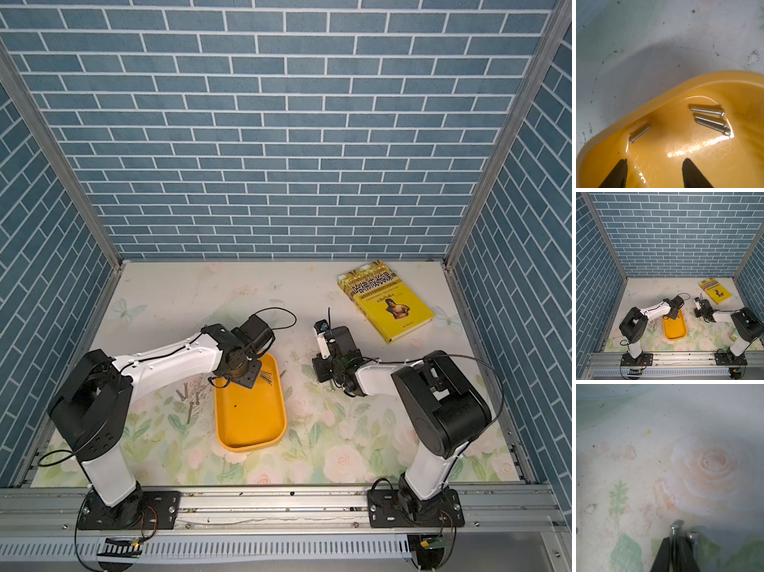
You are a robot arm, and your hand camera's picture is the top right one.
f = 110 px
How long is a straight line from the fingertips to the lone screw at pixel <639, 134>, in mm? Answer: 44
